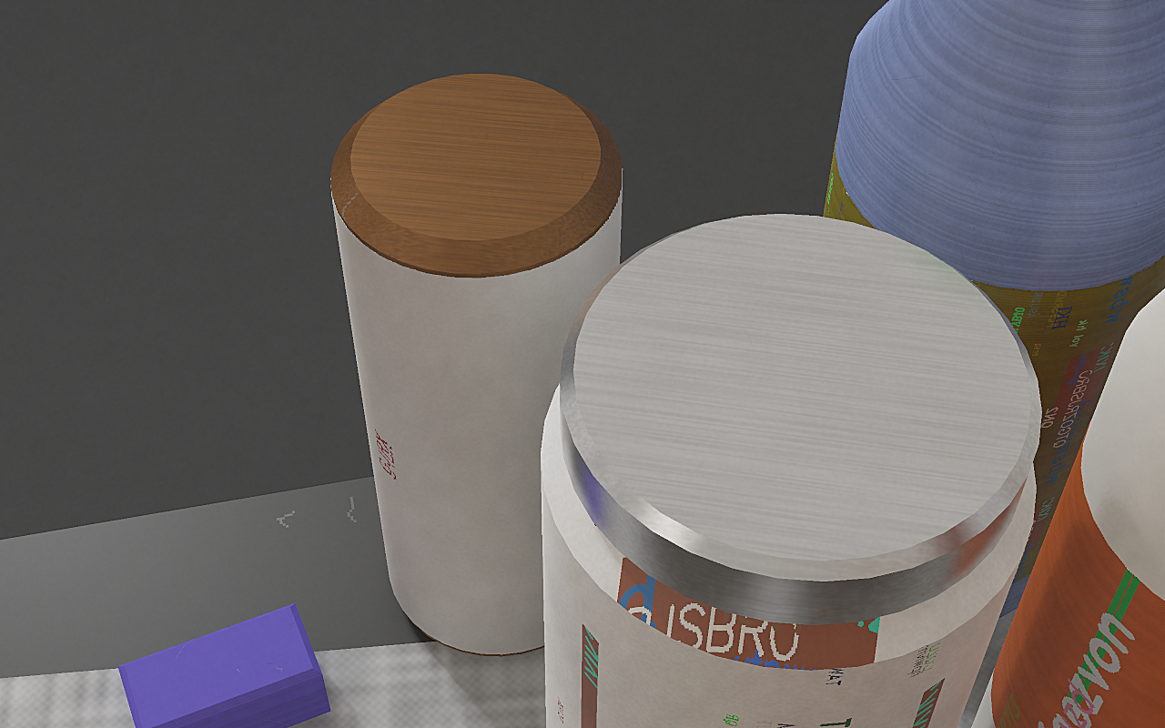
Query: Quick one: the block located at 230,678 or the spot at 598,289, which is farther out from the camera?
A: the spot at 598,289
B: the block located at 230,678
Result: B
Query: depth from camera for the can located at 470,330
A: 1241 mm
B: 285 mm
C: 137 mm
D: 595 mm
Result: B
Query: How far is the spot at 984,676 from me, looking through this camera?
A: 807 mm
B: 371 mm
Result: B
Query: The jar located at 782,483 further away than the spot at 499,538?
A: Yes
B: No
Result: B
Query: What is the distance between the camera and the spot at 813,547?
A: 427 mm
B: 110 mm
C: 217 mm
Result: C
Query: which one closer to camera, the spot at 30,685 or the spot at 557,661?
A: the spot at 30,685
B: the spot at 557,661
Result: B
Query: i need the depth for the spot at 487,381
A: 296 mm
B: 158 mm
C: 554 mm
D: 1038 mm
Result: A
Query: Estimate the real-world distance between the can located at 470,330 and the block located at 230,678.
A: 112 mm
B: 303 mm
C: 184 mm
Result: A
